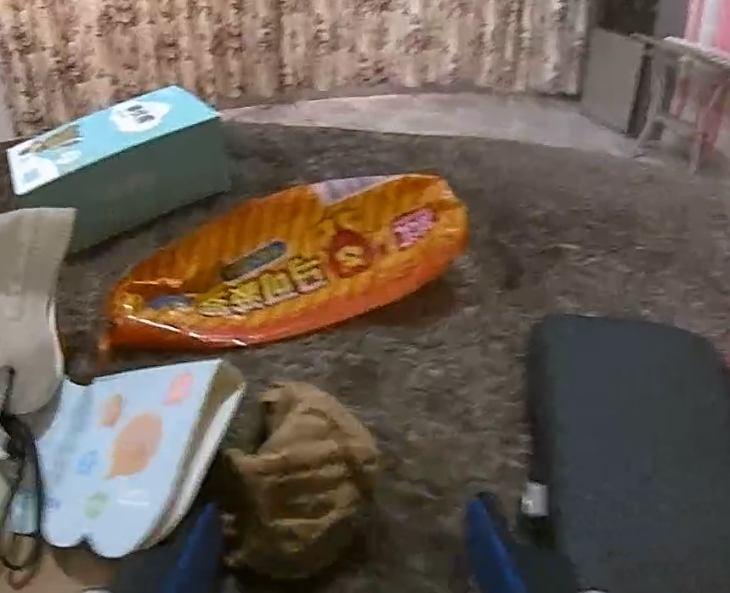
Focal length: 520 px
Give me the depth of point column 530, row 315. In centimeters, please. 20.2 cm
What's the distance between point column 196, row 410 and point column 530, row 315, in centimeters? 14.0 cm
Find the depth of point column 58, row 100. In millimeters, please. 1836 mm
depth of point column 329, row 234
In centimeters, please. 21.1 cm
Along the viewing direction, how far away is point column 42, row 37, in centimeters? 165.5 cm
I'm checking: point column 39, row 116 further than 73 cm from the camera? yes
